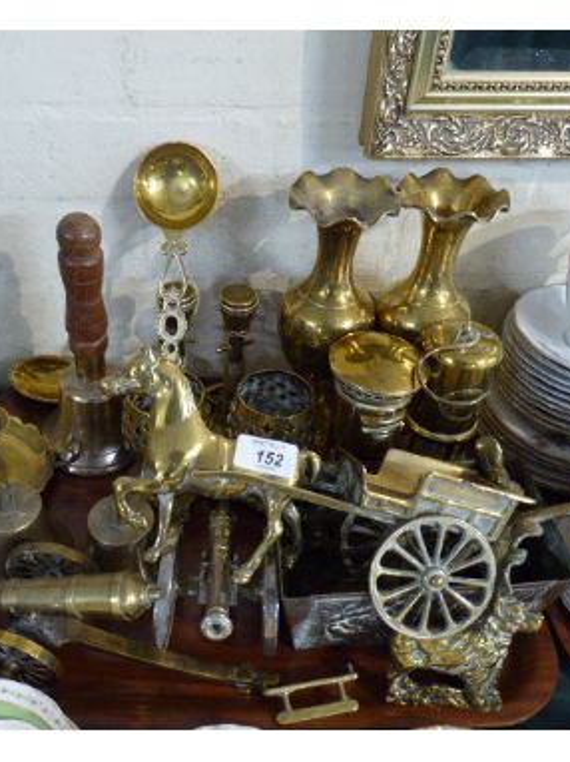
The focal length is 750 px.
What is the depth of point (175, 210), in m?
0.802
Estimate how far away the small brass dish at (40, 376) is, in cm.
97.6
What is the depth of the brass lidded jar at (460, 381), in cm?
75.2
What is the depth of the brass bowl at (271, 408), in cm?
78.9
